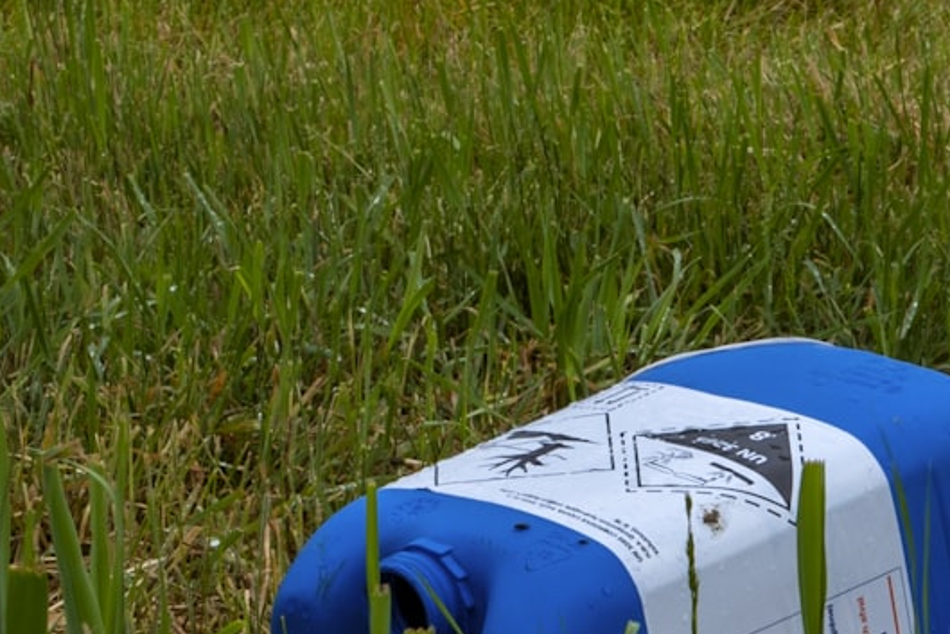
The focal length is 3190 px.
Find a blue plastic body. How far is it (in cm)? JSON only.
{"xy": [586, 604], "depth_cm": 144.2}
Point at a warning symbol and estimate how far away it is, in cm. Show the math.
Position in the image: (536, 451)
Opposite edges: (437, 473), (609, 435)
Size in the image = √((609 − 437)² + (473 − 435)²) = 176 px
Physical size ≈ 8.7 cm
Depth = focal length × physical size / size in the image = 3190 × 8.7 / 176 = 157.7 cm
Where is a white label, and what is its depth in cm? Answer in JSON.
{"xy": [738, 566], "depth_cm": 149.6}
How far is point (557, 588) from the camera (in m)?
1.44
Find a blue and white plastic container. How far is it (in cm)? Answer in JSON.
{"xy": [677, 604], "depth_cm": 148.0}
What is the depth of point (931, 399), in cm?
161.3
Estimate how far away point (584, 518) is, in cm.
147.7
